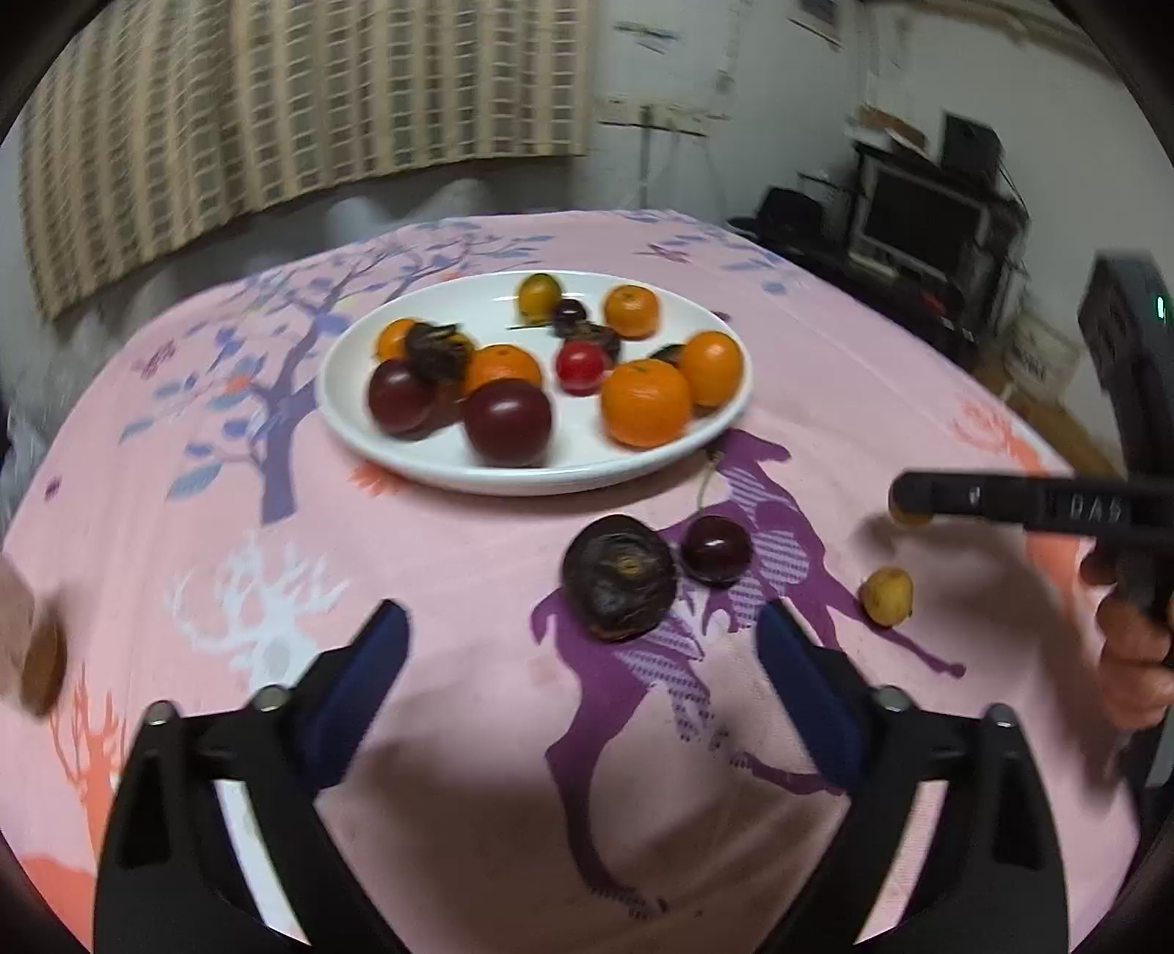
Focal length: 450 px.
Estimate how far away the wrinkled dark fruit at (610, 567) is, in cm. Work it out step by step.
True size ≈ 4.4 cm
Endpoints: (581, 530), (657, 624)
Size in pixels = sqrt((657 - 581)^2 + (624 - 530)^2) = 121 px
Distance = focal length * true size / size in pixels = 450 * 4.4 / 121 = 16.4 cm
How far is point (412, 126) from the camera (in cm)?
67.6
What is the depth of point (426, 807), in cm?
11.0
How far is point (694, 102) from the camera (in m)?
0.907
